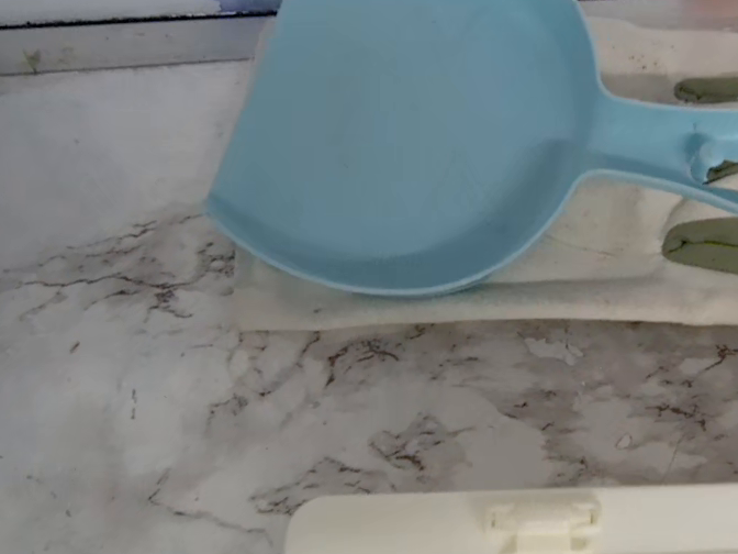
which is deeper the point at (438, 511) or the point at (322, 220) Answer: the point at (322, 220)
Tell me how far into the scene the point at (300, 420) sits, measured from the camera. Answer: 10.8 in
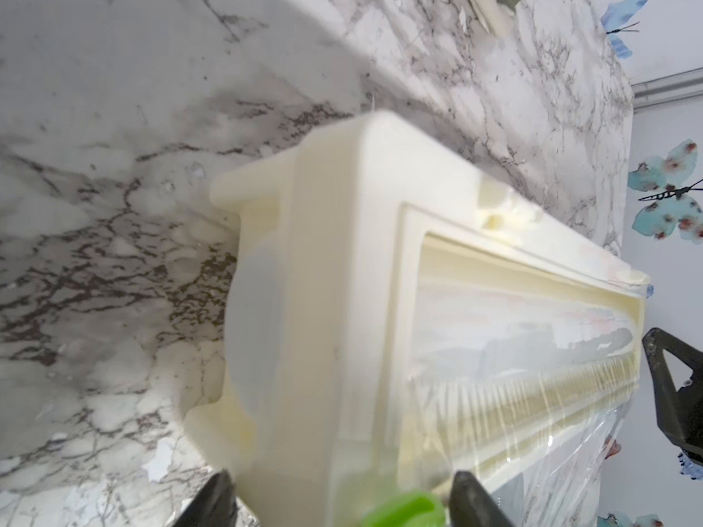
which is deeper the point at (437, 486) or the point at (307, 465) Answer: the point at (437, 486)
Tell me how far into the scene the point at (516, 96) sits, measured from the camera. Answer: 12.2 in
